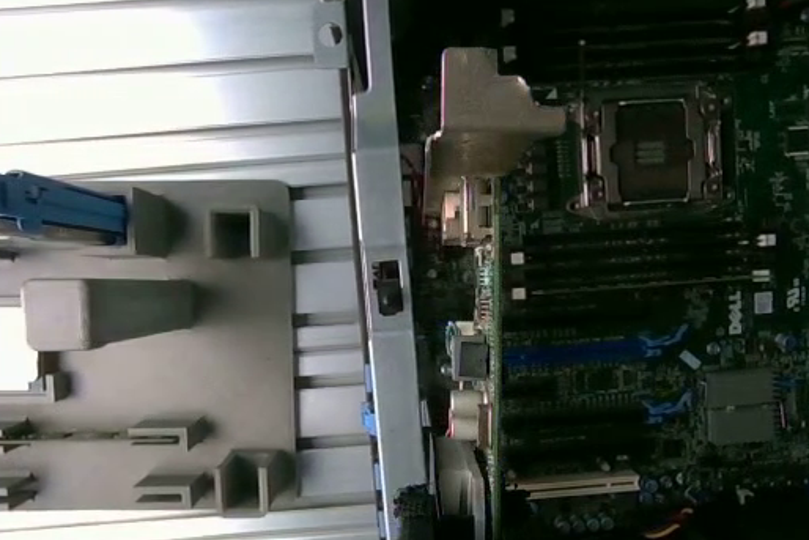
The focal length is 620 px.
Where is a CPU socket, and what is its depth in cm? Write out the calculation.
Location: (652, 137)
Endpoints: (583, 154), (720, 147)
Size in pixels = √((720 - 583)² + (154 - 147)²) = 137 px
Physical size ≈ 8.2 cm
Distance from the camera = focal length × physical size / size in pixels = 620 × 8.2 / 137 = 37.1 cm
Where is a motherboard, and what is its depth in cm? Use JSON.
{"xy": [679, 262], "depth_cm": 37.4}
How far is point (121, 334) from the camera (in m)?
0.282
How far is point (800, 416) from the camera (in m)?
0.387
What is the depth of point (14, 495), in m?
0.375
